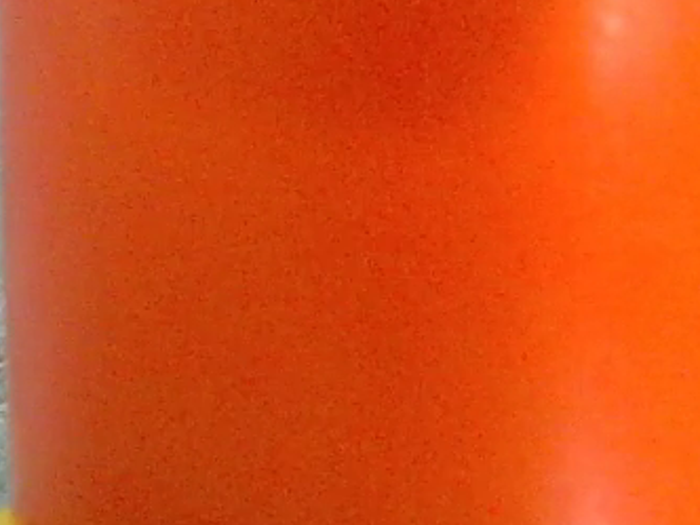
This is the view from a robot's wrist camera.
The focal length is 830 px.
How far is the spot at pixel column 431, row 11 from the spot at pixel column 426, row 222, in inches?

0.4 inches

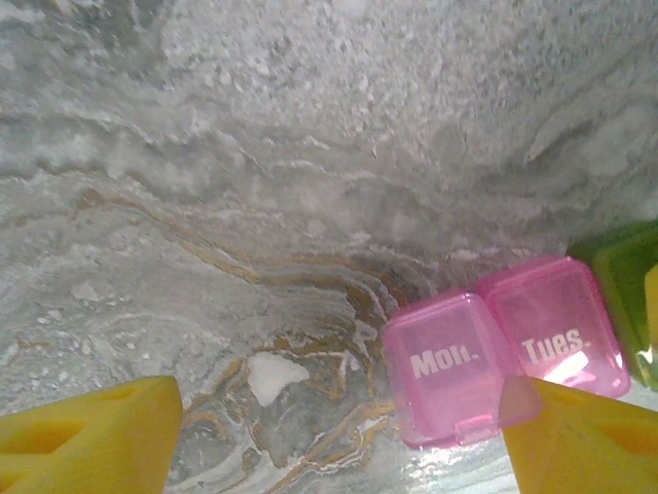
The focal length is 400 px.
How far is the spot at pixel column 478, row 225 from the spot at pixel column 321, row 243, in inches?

2.0 inches

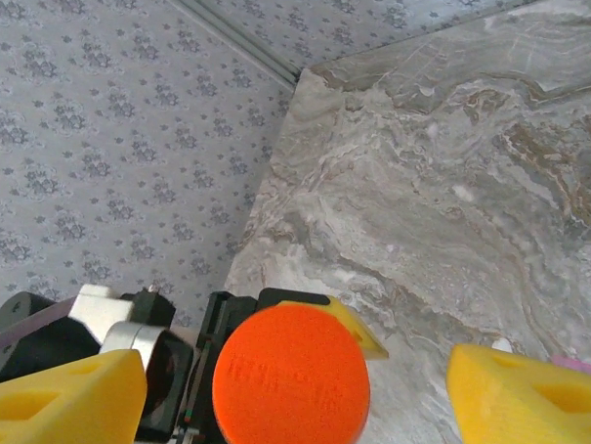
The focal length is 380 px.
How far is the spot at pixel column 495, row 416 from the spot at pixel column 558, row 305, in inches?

13.7 inches

